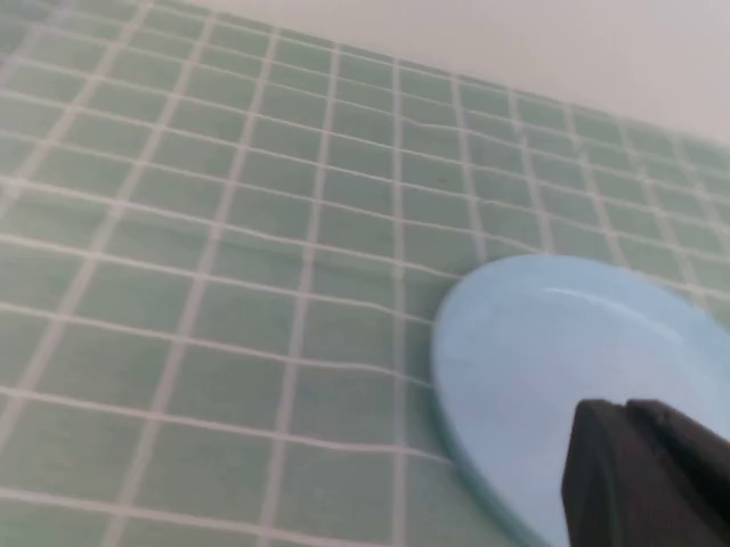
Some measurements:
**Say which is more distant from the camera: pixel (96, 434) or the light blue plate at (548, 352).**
Comparing how far pixel (96, 434) and the light blue plate at (548, 352) are from the camera, the farther is the light blue plate at (548, 352).

